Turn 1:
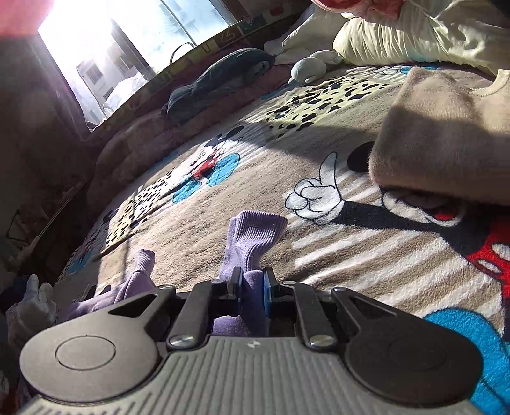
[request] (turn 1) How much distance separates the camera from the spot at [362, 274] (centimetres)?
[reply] 16.3cm
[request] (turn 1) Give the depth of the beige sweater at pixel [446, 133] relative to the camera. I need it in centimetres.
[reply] 15.2cm
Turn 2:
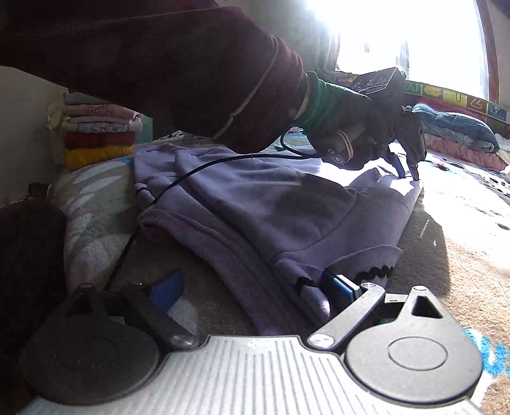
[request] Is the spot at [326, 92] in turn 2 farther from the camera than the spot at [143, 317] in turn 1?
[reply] yes
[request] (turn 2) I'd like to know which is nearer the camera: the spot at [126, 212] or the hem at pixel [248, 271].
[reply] the hem at pixel [248, 271]
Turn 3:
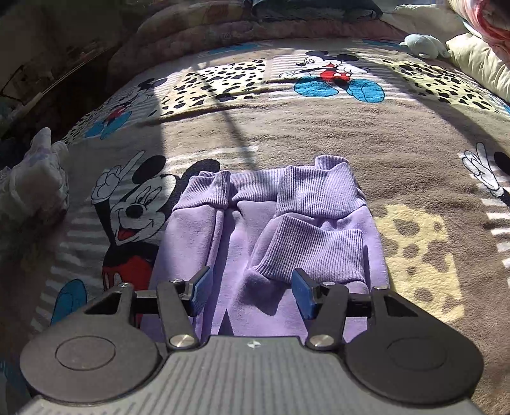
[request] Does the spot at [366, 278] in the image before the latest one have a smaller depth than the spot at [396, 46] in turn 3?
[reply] yes
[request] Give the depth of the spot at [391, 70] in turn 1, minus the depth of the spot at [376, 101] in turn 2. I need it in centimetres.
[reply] 15.7cm
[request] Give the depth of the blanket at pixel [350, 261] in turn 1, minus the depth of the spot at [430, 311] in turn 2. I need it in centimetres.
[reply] 11.0cm
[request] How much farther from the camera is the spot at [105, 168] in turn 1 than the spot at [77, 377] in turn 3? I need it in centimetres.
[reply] 116.3cm
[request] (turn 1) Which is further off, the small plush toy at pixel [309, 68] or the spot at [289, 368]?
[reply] the small plush toy at pixel [309, 68]
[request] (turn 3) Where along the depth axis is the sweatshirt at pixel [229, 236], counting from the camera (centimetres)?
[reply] 22.5cm
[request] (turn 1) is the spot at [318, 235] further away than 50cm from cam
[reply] no
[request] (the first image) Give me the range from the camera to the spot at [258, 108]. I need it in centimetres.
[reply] 73.5cm
